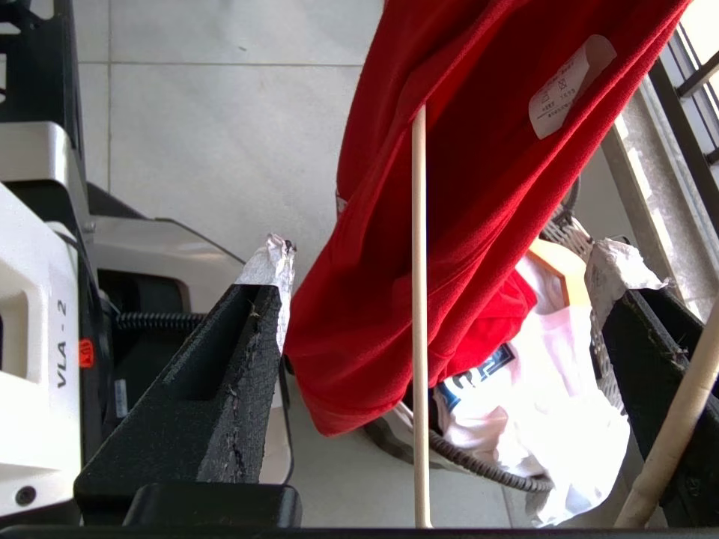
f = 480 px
### How much further from the lens than the surface at <11, 212> is the surface at <708, 241> in centimeters? Leave out the unit.
42.1

### Which one is closer to the lens, the surface at <350, 487> or the surface at <550, 514>, in this image?
surface at <550, 514>

### What's the camera's distance to the surface at <25, 326> in centimeters? Leave out the unit.
32.8

### Based on this photo, what's the distance between the surface at <350, 487> and the surface at <708, 241> in centimeters? Leave out the unit.
69.9

### How far into the scene is the surface at <699, 235>, counting from the camera in centimeters? Leave out the unit.
72.8

